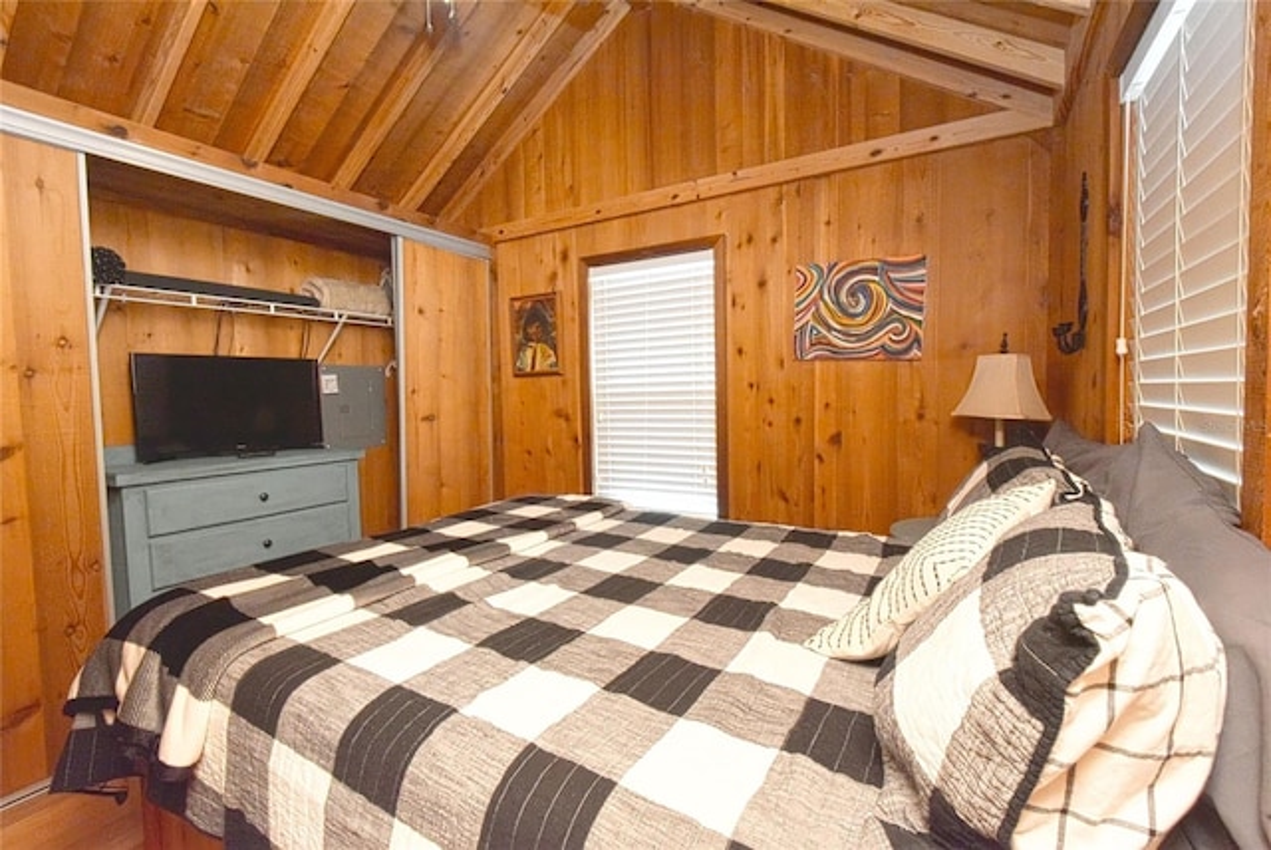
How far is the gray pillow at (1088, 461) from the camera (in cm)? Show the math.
Endpoints: (1042, 439), (1114, 470)
Physical size ≈ 20.5 cm
Apparent size = √((1114 - 1042)² + (470 - 439)²) = 78 px
Focal length ≈ 550 px
Depth = focal length × physical size / apparent size = 550 × 20.5 / 78 = 144.6 cm
